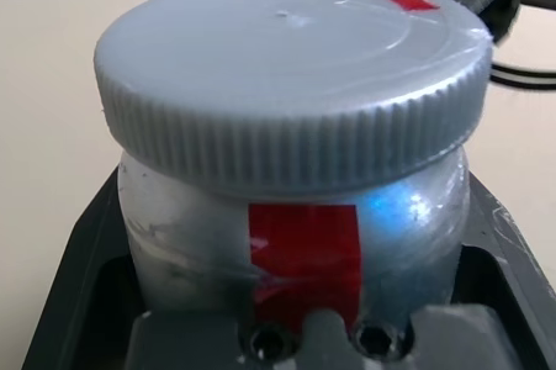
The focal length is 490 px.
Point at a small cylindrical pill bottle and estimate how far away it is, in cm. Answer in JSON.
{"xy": [294, 239], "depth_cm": 6.5}
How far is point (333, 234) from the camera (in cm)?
6.5
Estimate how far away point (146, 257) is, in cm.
7.6
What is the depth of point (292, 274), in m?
0.07
